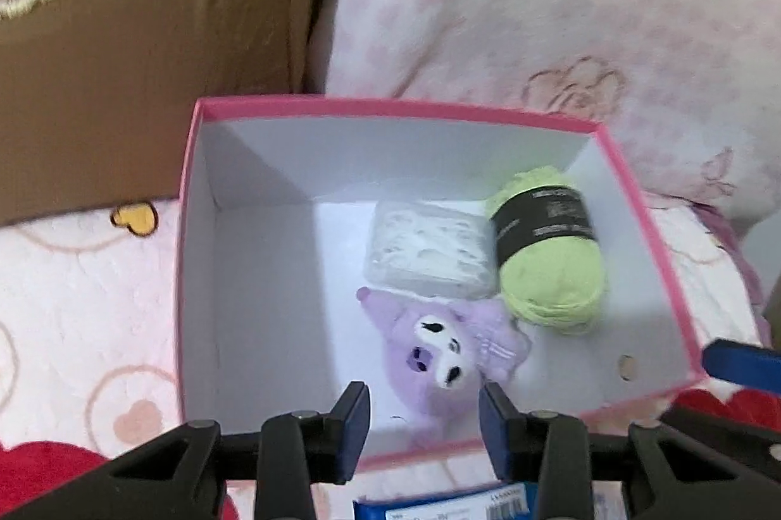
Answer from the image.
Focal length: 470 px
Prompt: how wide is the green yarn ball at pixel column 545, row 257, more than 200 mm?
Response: no

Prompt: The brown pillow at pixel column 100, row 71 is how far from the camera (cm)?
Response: 21.3 cm

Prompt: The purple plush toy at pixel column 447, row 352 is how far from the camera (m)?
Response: 0.292 m

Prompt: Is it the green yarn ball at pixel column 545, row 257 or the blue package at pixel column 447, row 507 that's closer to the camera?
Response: the blue package

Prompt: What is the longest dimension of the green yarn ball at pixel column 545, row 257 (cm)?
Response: 12.2 cm

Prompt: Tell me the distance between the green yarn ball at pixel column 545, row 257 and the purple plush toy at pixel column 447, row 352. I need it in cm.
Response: 9.3 cm

